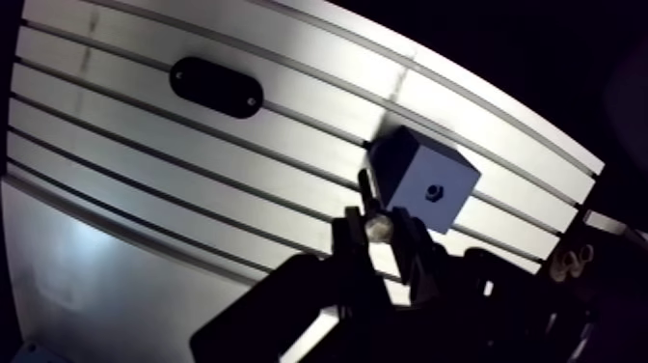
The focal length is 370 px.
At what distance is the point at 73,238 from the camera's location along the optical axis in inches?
17.34

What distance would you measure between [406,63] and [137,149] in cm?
31.9

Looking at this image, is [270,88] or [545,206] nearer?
[270,88]

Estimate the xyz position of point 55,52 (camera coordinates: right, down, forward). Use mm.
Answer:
(-308, -161, 349)

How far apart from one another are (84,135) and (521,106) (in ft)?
1.726

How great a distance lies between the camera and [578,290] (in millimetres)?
1741

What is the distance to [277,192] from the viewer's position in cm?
42.2

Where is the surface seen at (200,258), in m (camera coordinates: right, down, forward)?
(-0.144, 0.095, 0.463)

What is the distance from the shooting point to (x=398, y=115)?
384mm

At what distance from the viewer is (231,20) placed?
34.3 centimetres

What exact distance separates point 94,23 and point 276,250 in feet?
1.158

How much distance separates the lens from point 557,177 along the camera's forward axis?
40.9 cm

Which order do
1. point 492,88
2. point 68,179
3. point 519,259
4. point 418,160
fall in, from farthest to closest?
point 519,259 → point 68,179 → point 492,88 → point 418,160

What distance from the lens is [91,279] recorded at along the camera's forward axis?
0.470 metres

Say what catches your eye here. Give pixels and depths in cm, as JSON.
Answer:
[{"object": "blue block", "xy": [425, 179], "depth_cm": 33.7}]

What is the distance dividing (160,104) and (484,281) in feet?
1.205

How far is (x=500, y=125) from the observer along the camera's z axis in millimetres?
384

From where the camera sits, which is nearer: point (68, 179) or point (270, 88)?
point (270, 88)
